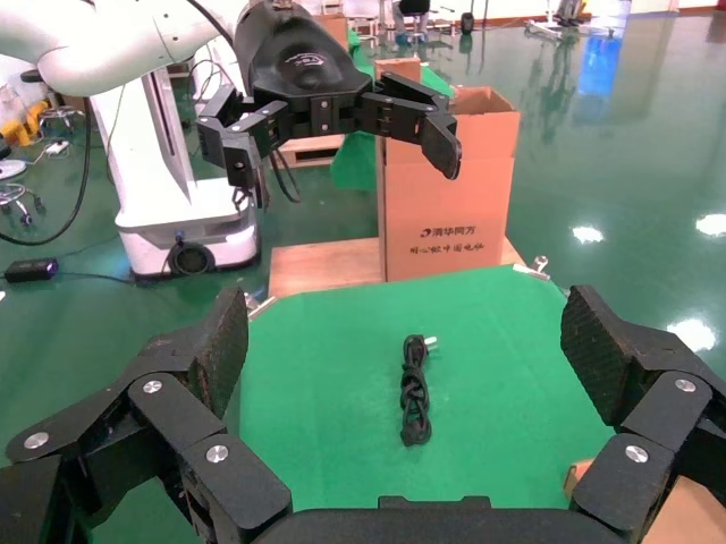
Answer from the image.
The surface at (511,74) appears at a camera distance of 4.36 metres.
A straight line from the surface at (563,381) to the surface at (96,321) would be 1.90 metres long.
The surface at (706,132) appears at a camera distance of 3.08 metres.
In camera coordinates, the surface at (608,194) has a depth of 2.45 metres.
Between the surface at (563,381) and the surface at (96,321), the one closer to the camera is the surface at (563,381).
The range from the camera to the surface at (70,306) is 2.14 metres.
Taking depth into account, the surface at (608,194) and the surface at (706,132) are 1.25 metres apart.
